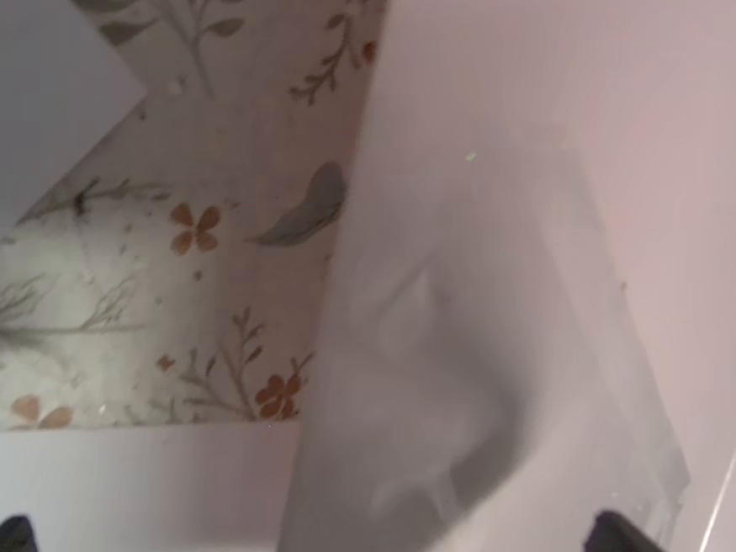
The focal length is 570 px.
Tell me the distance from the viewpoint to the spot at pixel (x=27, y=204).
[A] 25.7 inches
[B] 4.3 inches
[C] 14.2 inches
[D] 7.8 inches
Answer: [B]
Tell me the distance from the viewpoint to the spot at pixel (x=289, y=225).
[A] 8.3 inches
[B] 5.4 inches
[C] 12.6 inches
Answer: [B]
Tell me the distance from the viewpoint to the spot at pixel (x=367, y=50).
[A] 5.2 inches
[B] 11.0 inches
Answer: [A]
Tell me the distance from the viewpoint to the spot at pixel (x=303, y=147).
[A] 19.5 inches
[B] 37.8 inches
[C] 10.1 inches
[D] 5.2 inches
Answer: [D]
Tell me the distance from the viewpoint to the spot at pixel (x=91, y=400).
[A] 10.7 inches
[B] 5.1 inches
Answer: [B]
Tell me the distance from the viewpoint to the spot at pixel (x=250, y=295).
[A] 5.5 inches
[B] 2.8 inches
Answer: [A]
